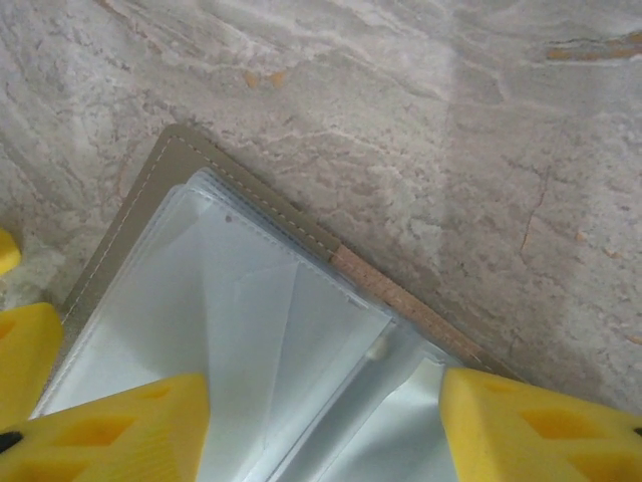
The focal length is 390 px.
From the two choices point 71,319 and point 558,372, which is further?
point 71,319

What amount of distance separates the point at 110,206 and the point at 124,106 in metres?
0.030

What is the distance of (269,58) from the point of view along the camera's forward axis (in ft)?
0.342

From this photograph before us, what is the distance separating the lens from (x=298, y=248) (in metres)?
0.103

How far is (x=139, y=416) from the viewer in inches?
2.80

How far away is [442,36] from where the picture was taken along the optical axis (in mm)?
94

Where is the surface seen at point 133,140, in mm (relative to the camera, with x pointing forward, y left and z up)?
(116, 56, 30)

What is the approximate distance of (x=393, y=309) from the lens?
0.325 ft

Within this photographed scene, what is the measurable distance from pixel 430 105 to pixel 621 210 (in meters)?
0.049

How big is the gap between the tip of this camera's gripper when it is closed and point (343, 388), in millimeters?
8

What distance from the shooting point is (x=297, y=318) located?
102 millimetres

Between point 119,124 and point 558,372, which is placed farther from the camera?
point 119,124

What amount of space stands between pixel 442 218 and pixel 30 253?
130 mm

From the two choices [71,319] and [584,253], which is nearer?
[584,253]

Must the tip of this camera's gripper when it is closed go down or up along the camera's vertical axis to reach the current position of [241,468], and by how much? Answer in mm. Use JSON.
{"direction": "down", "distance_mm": 27}

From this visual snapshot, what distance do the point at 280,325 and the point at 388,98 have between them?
6.5cm

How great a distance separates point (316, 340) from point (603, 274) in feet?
0.229

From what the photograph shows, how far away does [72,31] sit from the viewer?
0.386 feet

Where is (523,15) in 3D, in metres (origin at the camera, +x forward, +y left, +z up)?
(0.090, -0.046, 0.052)

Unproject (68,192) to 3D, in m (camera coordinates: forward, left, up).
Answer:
(0.122, 0.080, 0.015)

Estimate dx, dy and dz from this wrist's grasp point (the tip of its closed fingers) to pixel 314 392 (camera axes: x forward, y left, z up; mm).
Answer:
(8, 3, -4)

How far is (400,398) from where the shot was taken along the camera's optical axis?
97 mm

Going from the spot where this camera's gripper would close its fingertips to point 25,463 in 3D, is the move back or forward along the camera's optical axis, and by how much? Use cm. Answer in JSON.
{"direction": "back", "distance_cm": 3.5}

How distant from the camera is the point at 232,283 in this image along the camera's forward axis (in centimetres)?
10.8

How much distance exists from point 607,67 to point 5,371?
15.4 cm
